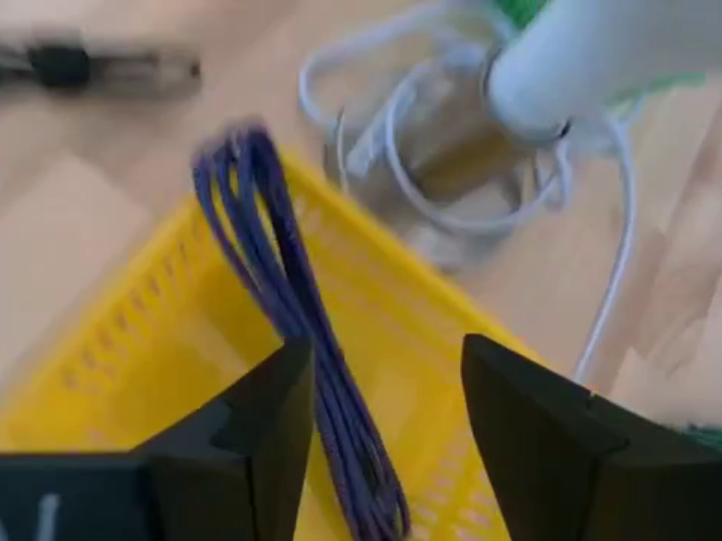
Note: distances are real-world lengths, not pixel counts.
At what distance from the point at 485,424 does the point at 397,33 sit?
224 mm

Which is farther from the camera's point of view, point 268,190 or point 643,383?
point 643,383

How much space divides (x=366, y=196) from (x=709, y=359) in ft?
0.799

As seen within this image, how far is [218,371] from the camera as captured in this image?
18.9cm

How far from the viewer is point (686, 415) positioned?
28.5 cm

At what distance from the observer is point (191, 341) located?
187 mm

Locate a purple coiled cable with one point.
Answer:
[286, 256]

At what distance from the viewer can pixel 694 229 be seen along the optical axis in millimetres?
319

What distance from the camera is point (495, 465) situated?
0.089m

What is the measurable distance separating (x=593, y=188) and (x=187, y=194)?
0.750 ft

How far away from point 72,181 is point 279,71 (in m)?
0.103

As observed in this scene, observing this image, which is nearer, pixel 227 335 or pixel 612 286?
pixel 227 335

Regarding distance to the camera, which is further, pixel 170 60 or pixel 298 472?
pixel 170 60

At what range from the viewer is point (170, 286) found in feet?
0.585

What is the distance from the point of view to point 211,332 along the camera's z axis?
0.190 meters

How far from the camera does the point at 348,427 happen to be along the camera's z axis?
6.25 inches

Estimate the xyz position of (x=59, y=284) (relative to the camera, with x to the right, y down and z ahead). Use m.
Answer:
(-0.111, 0.005, 0.176)

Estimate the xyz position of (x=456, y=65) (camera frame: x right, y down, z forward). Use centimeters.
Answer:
(4.7, -10.1, 24.2)
